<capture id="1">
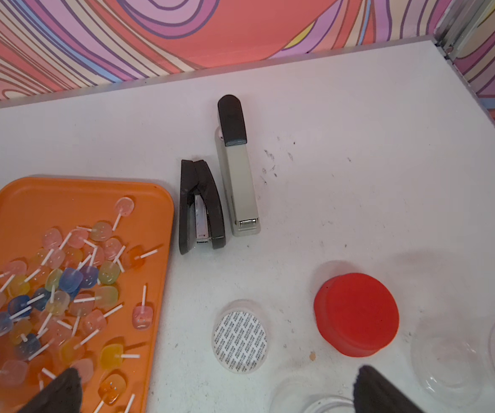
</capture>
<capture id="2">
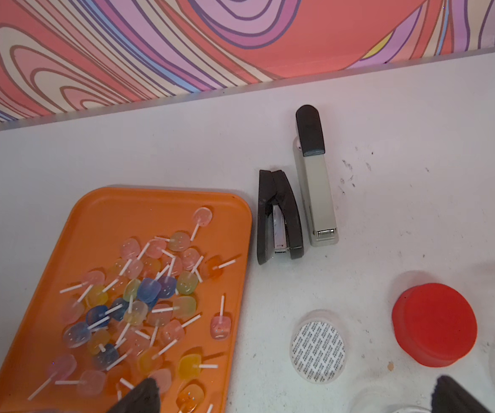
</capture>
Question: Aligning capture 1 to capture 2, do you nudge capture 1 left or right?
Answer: right

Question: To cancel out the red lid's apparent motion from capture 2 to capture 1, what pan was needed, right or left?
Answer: left

